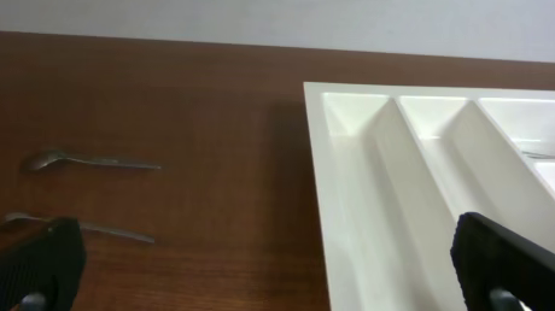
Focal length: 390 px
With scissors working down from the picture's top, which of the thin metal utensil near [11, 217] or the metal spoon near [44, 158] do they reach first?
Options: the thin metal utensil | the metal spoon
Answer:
the metal spoon
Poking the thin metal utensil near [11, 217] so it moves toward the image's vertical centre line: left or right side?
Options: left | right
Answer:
left
